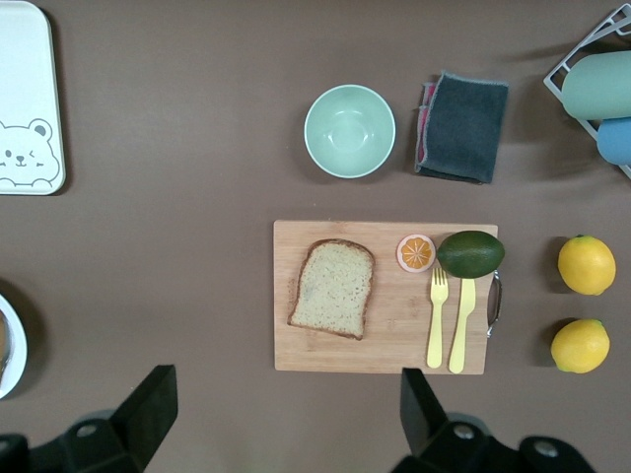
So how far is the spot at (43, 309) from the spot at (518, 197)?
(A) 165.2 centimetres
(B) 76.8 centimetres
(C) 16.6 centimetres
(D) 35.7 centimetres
B
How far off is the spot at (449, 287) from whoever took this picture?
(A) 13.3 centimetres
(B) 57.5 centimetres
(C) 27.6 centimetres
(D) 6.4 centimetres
B
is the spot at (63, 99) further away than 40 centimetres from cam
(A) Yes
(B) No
A
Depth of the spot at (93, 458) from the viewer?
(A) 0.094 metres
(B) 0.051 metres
A
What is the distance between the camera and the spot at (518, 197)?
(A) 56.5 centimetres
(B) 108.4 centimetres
A
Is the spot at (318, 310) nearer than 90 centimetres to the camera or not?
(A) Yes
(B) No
A
